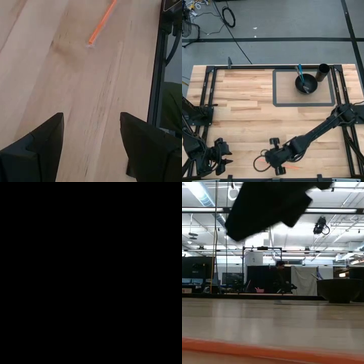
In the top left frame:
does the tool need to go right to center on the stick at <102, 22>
yep

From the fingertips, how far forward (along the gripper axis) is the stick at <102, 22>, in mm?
The remaining forward travel before the fingers are even with the stick at <102, 22> is 158 millimetres.

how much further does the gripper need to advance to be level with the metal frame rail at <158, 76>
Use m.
The forward offset of the metal frame rail at <158, 76> from the gripper's fingertips along the gripper's axis is 0.144 metres.

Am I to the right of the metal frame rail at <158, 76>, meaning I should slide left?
nope

